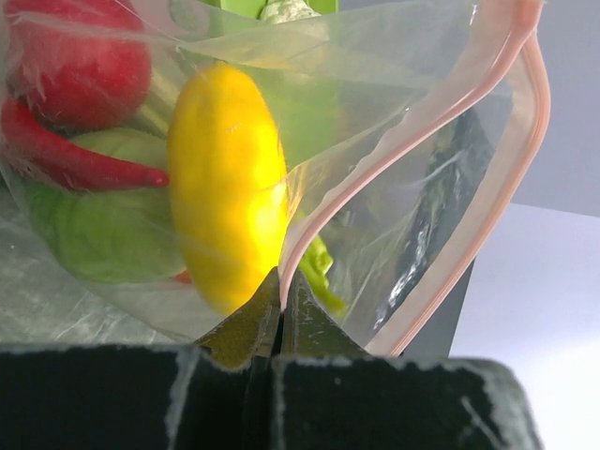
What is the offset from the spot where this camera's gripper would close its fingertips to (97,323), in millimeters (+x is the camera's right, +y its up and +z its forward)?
(-197, -79, 251)

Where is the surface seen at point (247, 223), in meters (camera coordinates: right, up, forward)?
(-0.021, 0.001, 0.163)

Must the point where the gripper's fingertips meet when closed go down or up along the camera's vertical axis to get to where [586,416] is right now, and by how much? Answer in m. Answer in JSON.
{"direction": "down", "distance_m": 0.351}

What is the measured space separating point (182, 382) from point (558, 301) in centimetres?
102.9

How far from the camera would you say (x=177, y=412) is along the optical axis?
32 mm

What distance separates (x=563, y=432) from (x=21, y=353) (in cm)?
97.8

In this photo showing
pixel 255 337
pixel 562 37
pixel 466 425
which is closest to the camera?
pixel 466 425

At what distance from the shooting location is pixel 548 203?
3.203 ft

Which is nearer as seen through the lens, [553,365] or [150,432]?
[150,432]

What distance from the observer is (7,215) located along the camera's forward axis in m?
0.303

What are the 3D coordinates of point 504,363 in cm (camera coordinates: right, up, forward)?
(43.4, -29.3, 84.1)

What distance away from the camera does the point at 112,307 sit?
414 mm

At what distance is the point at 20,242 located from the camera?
0.315 meters

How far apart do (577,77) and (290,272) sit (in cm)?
77.3

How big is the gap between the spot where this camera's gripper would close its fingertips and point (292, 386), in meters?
0.117

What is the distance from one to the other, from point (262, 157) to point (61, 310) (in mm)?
296

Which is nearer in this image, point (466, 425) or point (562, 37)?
point (466, 425)

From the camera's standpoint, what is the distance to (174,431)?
0.104 ft

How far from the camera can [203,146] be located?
165 millimetres

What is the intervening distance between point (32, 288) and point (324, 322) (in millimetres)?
330

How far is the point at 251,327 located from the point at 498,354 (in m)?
0.914

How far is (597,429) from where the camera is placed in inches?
29.40

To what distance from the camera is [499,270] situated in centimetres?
93.8

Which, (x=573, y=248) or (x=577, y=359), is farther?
(x=573, y=248)

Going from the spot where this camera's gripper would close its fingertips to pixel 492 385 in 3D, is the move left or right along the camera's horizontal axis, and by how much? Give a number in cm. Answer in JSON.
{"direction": "right", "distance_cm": 1.9}

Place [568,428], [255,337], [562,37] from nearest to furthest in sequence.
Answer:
[255,337]
[562,37]
[568,428]

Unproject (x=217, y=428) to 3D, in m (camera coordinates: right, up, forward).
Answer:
(-0.010, -0.023, 0.046)
